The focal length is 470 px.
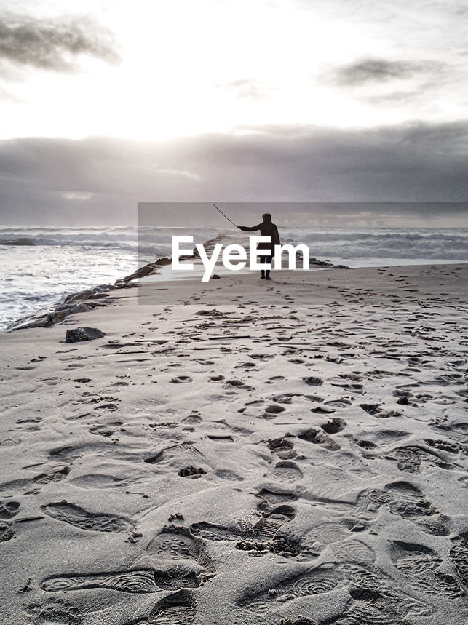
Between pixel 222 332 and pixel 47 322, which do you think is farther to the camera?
pixel 47 322

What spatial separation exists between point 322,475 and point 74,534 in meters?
1.45

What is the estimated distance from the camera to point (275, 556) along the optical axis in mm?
2347

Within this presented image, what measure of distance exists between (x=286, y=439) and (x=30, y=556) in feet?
5.76

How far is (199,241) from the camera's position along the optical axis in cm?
4210

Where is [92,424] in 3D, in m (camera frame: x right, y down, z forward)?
(-1.11, 0.86, 3.81)

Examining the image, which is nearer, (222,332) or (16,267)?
(222,332)

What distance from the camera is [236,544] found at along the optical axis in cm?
243

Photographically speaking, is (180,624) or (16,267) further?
(16,267)

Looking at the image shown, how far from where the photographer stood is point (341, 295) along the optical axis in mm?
11197

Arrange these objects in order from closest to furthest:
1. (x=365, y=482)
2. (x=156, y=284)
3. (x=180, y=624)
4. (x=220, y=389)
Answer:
(x=180, y=624), (x=365, y=482), (x=220, y=389), (x=156, y=284)

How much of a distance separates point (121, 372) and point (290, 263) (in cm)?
1582

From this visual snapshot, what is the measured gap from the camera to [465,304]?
9.42m

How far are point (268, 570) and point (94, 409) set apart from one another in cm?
231

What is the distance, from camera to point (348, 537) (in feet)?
8.11

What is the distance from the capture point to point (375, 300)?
1029 centimetres

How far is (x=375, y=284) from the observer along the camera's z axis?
43.4 feet

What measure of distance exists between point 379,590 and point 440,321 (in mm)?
6274

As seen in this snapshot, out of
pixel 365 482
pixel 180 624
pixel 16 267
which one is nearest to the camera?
pixel 180 624

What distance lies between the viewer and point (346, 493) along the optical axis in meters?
2.84

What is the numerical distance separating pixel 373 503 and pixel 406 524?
222 millimetres

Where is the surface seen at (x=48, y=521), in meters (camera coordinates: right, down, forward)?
(-0.97, 1.08, 2.63)

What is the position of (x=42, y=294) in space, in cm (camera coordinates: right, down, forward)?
(-568, -59, 1396)
